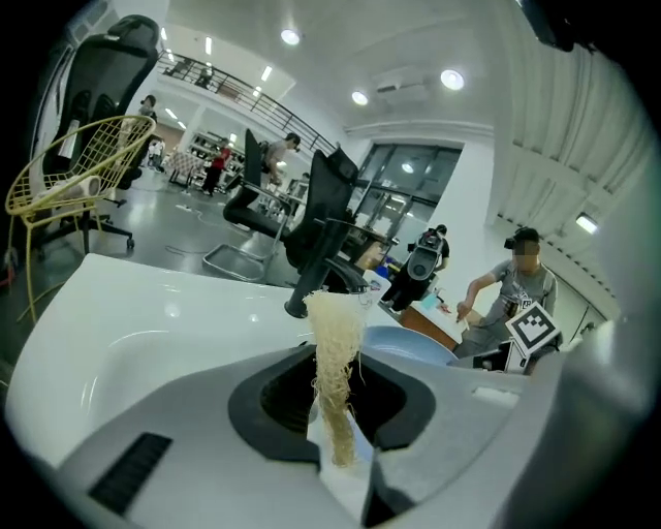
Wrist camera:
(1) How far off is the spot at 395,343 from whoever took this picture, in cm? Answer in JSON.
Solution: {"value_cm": 27.6}
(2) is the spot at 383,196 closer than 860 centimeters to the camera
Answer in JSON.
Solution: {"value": true}
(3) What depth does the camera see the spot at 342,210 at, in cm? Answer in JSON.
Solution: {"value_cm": 111.3}
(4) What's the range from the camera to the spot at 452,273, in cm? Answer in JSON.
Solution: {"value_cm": 249.2}
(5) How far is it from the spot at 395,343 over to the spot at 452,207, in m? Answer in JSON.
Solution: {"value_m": 3.603}
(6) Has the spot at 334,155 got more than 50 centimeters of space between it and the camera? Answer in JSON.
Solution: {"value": true}
